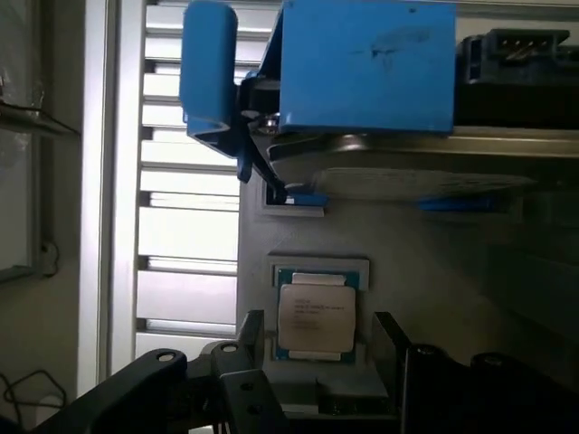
Prompt: In this image, is the cpu @ 316,315 over 10 centimetres away from the camera? Return a boolean.
Response: true

Prompt: Is the gap between the camera and the grey holder tray @ 434,272 smaller than 30 centimetres? Return a boolean.
Response: true

Prompt: What distance is the point at 431,184 from the camera at in cm? Write numbers in words.
Response: twelve centimetres

